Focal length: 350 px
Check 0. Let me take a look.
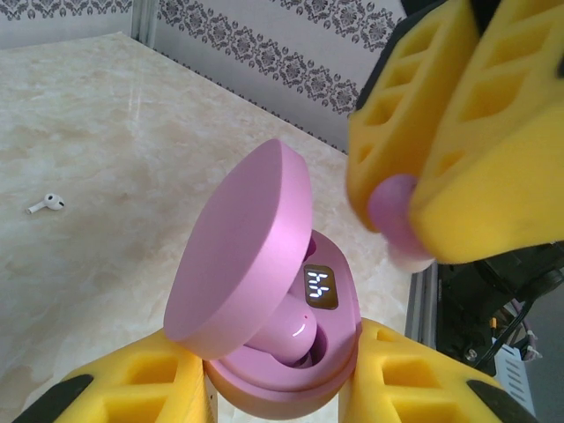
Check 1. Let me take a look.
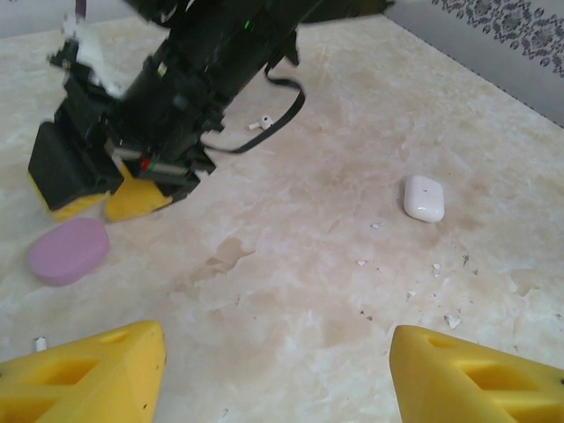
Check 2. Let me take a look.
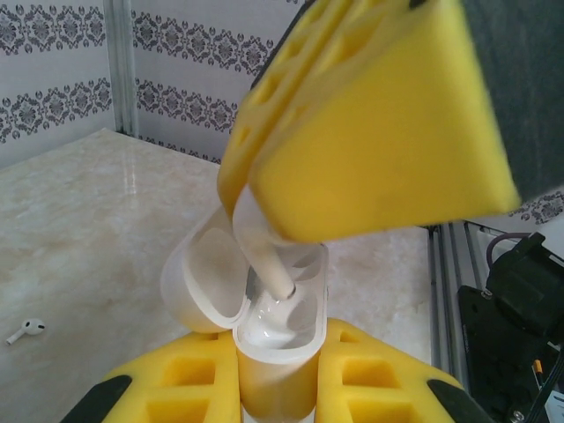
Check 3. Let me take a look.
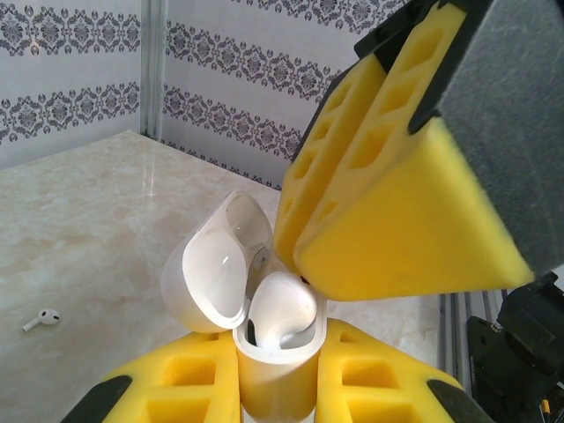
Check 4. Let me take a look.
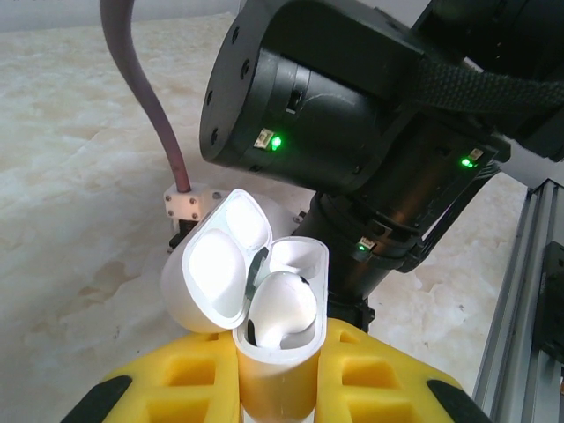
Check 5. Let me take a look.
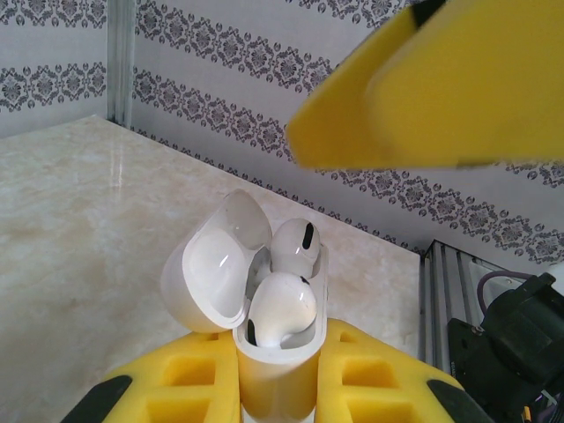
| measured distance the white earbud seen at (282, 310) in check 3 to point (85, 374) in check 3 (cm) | 33 |
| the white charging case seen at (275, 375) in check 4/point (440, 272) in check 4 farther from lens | point (440, 272) in check 4 |
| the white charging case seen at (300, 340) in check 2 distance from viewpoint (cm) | 8 |
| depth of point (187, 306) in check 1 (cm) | 28 |
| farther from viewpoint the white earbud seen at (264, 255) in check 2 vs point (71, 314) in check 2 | point (71, 314) in check 2 |
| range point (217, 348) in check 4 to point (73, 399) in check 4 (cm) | 20 |
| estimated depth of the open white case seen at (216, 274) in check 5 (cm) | 8 |
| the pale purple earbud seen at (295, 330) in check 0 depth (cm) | 7 |
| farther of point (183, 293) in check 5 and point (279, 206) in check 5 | point (279, 206) in check 5 |
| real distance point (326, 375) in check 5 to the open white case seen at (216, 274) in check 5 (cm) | 3 |
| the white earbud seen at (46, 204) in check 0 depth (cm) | 35 |
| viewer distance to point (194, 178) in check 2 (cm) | 65 |
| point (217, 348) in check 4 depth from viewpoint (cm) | 7 |
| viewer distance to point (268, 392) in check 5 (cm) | 7 |
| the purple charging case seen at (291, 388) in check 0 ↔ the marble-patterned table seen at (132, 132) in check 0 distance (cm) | 50 |
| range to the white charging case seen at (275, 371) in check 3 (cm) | 7 |
